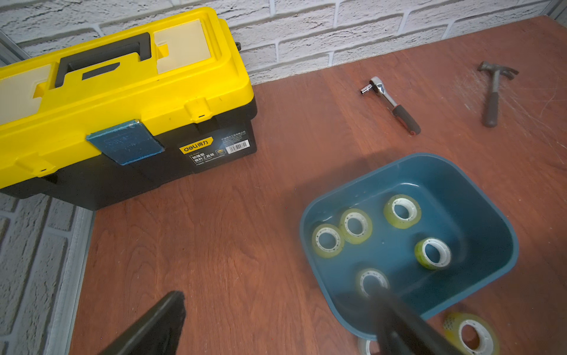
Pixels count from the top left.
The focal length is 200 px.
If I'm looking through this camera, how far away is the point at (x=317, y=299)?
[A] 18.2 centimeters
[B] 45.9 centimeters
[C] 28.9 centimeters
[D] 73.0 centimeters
C
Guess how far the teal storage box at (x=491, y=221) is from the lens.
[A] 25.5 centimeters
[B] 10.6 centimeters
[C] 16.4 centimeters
A
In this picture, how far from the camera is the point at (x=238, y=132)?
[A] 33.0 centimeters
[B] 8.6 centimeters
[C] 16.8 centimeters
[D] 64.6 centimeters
A
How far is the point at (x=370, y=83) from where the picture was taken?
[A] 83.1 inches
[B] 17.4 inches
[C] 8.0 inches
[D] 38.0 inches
B
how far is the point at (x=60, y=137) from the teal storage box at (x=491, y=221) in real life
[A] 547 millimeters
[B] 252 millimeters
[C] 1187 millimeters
A
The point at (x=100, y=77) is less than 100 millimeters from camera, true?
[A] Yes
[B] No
B
